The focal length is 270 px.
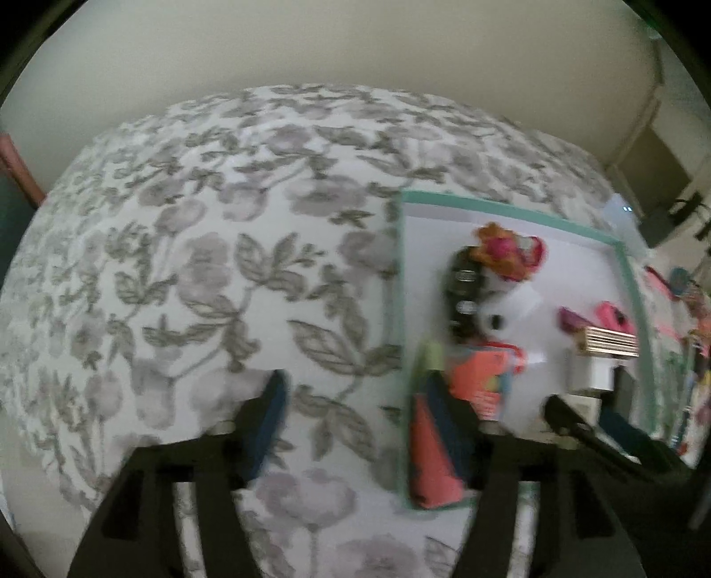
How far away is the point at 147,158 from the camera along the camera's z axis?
29.1cm

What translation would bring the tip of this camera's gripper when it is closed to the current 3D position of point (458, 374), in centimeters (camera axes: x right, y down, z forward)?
(6.0, 0.5, 1.6)

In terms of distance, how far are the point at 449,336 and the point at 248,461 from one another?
16.3 cm

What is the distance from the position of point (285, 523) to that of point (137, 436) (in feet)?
0.461

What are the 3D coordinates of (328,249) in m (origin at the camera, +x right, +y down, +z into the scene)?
(-0.022, -0.046, 0.221)

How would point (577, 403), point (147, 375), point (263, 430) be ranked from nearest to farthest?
point (263, 430), point (577, 403), point (147, 375)

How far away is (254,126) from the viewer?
29.6 centimetres

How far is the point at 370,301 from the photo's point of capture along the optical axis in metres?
0.205

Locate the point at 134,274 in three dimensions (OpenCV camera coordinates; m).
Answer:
(-0.224, -0.032, 0.211)

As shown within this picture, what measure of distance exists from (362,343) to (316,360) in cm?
3.5

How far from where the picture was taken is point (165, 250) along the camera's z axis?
22.1cm

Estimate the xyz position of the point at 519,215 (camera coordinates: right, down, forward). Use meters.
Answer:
(0.157, -0.086, 0.216)

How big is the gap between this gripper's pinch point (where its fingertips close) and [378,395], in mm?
57

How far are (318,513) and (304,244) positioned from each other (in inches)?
8.18

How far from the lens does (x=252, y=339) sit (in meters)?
0.191

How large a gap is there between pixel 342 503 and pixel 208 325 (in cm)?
16.5

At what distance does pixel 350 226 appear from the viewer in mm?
231

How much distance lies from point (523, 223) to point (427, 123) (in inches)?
7.83

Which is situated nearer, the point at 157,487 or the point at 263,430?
the point at 157,487

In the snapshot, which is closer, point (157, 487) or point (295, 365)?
point (157, 487)

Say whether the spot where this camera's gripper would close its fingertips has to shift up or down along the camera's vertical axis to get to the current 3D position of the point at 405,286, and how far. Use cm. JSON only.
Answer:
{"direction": "up", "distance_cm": 4.9}

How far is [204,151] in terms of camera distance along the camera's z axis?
11.07 inches

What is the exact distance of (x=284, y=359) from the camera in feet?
0.612

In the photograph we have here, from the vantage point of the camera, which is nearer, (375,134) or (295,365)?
(295,365)

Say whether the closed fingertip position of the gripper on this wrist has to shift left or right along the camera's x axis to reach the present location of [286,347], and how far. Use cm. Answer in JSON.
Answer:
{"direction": "left", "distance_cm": 4.8}

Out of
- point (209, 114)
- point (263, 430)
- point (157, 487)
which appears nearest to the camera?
point (157, 487)

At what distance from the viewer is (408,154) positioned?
0.888 feet
